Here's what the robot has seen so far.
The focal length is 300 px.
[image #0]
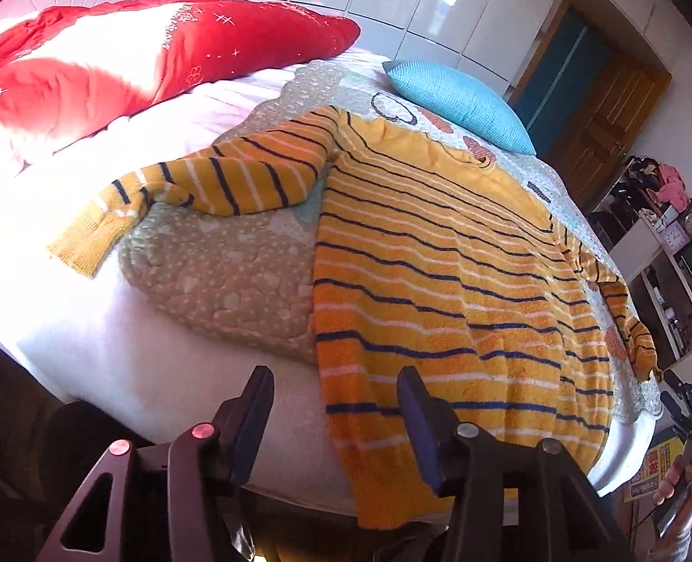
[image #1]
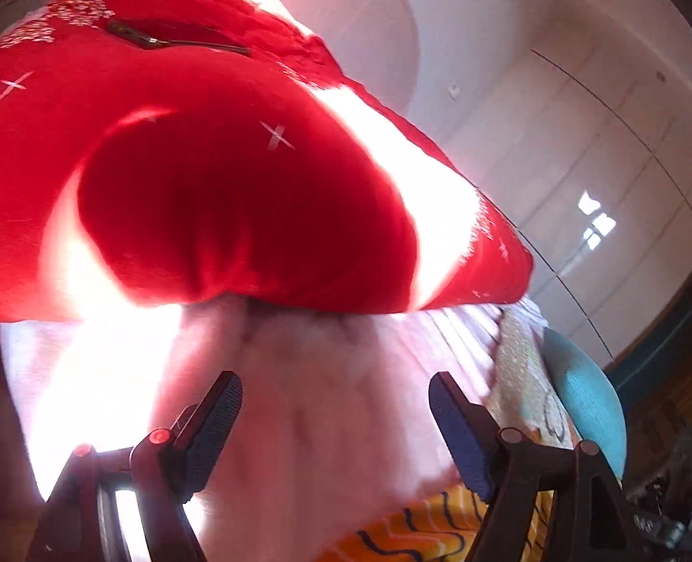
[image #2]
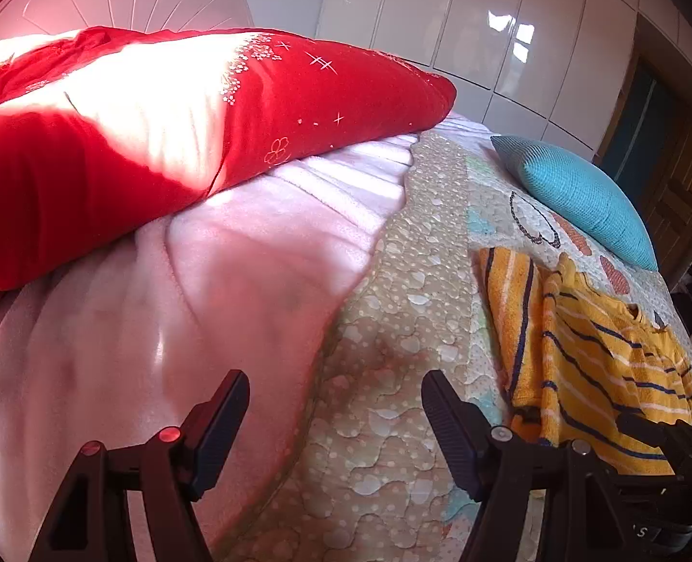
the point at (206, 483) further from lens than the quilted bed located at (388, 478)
Nope
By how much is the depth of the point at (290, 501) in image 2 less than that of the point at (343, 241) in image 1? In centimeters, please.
7.8
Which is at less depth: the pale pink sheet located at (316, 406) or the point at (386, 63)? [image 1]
pale pink sheet located at (316, 406)
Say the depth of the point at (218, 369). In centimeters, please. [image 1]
15.8
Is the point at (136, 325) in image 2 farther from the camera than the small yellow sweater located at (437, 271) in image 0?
Nope
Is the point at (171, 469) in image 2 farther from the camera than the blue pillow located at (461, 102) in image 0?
Nope
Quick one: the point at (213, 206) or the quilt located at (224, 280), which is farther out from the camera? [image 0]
point at (213, 206)
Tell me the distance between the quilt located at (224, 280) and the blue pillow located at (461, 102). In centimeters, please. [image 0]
69.2
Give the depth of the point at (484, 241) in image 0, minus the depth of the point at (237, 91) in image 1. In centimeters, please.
19.7
